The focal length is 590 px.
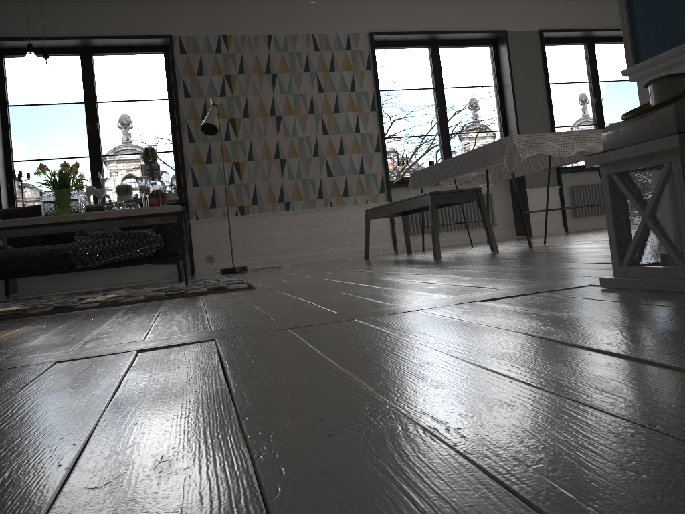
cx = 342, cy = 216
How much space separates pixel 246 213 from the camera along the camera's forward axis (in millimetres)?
6539

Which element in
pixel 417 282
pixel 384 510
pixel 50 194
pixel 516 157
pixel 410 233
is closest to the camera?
pixel 384 510

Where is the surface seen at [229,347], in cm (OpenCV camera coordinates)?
(-22, 25, 115)

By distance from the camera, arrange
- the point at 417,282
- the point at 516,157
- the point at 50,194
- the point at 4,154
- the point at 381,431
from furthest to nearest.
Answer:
the point at 4,154
the point at 516,157
the point at 50,194
the point at 417,282
the point at 381,431

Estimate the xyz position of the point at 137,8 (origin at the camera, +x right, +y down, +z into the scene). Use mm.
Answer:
(-2217, -2250, 6400)

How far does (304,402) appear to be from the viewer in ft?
2.25

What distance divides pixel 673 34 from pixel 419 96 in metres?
40.2

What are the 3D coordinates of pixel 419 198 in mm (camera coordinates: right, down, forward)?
(547, -128, 4192)

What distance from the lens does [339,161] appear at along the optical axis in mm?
6850

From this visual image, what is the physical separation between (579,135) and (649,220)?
308cm

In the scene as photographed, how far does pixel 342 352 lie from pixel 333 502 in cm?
57

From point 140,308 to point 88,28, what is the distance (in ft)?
16.1

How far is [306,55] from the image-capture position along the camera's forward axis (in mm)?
6836

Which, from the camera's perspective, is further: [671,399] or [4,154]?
[4,154]

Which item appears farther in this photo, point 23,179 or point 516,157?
point 23,179

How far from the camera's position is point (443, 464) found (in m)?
0.46

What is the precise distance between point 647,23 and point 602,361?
51.6 inches

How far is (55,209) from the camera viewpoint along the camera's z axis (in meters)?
3.59

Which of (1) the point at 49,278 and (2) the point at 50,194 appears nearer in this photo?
(2) the point at 50,194

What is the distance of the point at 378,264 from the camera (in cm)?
410

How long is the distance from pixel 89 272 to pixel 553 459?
6.59m

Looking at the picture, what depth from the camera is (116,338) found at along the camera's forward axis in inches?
58.6

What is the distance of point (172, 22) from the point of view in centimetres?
648
